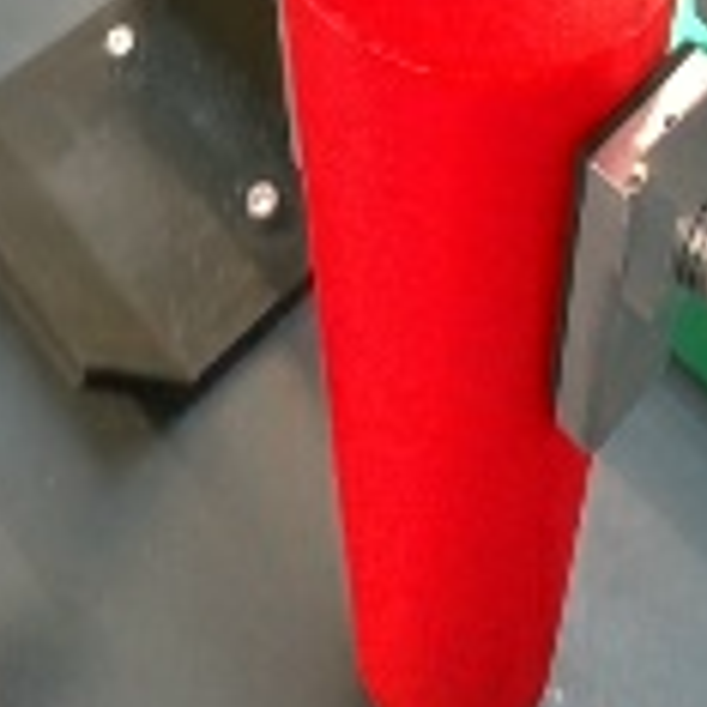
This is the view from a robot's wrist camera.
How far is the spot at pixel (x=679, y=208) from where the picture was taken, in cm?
Estimated at 11.3 cm.
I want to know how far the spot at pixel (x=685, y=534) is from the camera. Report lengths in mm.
250 mm from the camera.
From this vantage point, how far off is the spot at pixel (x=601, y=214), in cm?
Estimated at 11.7 cm.
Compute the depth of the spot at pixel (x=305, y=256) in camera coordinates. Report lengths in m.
It's about 0.291 m away.
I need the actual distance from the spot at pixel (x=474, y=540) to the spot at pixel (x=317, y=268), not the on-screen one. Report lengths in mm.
Straight line: 48 mm.
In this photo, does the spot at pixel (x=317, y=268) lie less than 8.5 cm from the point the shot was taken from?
No
